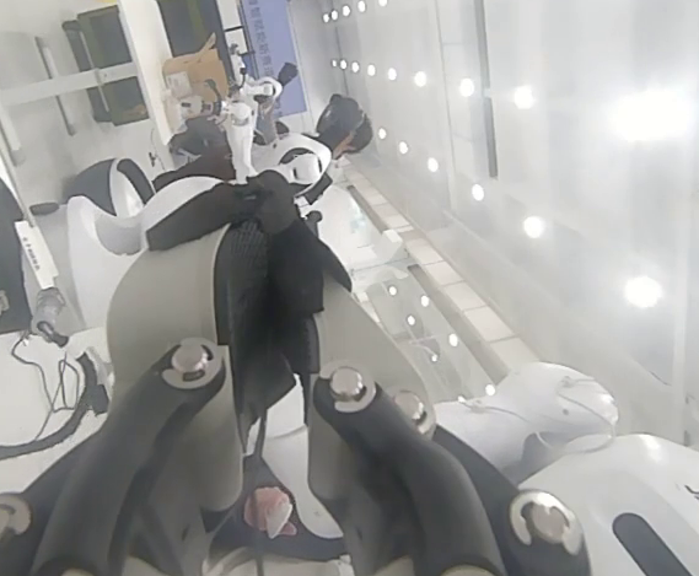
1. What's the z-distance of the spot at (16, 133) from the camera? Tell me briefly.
Along the camera's viewing axis, the spot at (16, 133) is 202.2 cm out.
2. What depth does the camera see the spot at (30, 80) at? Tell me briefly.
The spot at (30, 80) has a depth from the camera of 223.7 cm.
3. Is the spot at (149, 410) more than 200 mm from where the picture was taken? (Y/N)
N
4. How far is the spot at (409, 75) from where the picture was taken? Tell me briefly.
The estimated depth of the spot at (409, 75) from the camera is 682.3 cm.
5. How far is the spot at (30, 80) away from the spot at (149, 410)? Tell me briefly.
Straight-line distance, the spot at (30, 80) to the spot at (149, 410): 275.1 cm.
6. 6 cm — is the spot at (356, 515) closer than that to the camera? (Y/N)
N
